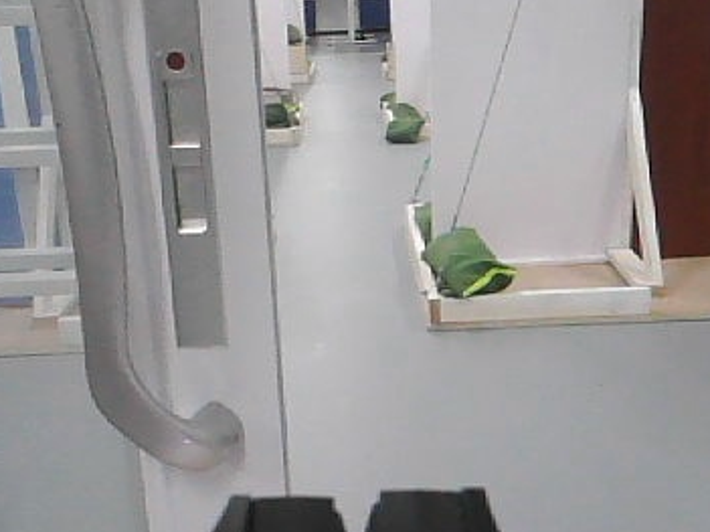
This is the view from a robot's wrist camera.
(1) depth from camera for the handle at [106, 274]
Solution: around 46.8 cm
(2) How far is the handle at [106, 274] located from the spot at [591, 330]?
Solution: around 233.1 cm
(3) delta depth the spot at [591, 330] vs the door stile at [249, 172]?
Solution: around 216.5 cm
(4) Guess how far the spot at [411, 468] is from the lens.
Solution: around 200.4 cm
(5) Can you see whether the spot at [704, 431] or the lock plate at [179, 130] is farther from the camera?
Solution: the spot at [704, 431]
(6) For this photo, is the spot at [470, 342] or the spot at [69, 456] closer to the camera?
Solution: the spot at [69, 456]
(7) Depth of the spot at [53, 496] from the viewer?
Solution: around 56.0 cm
